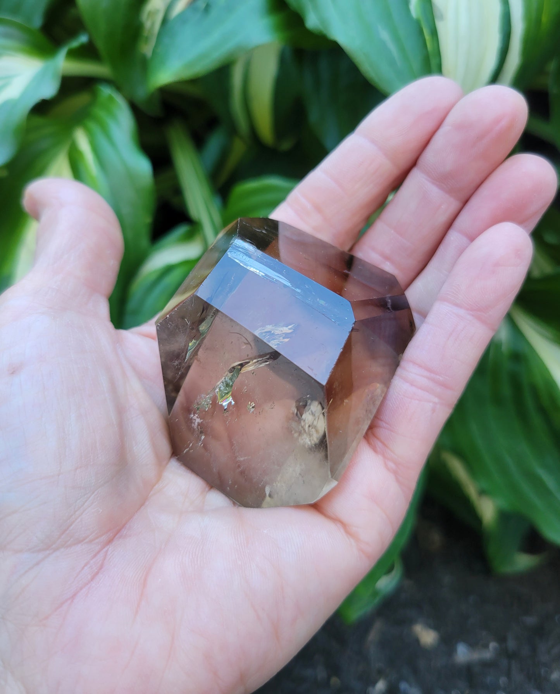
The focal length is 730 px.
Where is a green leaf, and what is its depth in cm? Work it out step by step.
Pixel: (116, 176)
Edge pixels: (98, 85), (118, 322)
Size in the image = sqrt((118 - 98)**2 + (322 - 85)**2) = 238 px
True size ~ 6.9 cm
Depth = focal length * true size / size in the image = 730 * 6.9 / 238 = 21.2 cm
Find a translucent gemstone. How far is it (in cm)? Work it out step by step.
Pixel: (278, 360)
Edge pixels: (240, 504), (309, 235)
Size in the image = sqrt((309 - 240)**2 + (504 - 235)**2) = 278 px
True size ~ 6.3 cm
Depth = focal length * true size / size in the image = 730 * 6.3 / 278 = 16.5 cm
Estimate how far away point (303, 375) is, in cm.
15.7
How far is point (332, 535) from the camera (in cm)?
16.2
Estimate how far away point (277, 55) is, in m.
0.226
